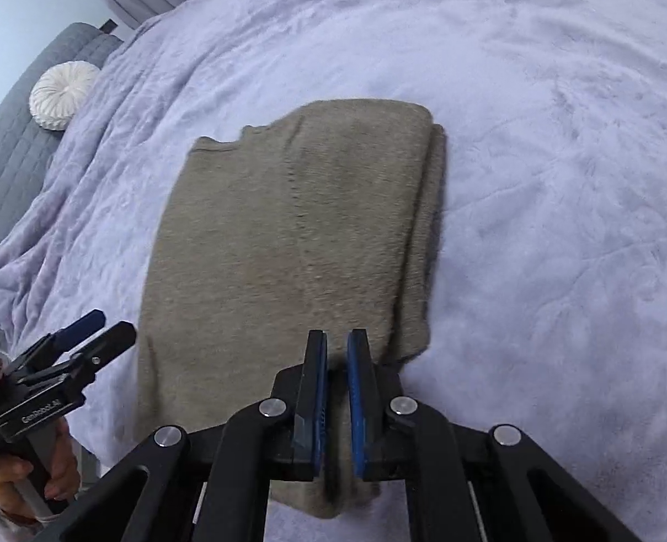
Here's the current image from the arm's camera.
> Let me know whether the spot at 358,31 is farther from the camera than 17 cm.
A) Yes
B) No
A)
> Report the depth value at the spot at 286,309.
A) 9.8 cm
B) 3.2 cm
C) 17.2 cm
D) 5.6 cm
C)
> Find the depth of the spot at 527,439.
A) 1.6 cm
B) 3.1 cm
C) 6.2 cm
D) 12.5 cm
C)
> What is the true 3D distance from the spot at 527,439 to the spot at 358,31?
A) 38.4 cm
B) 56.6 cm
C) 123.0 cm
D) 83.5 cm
A)
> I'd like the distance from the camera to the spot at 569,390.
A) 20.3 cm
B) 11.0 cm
B)
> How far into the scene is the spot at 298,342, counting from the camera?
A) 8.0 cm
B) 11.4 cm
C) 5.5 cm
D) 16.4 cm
D)
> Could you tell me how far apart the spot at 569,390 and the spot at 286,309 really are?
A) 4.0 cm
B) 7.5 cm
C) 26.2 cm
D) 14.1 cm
D)
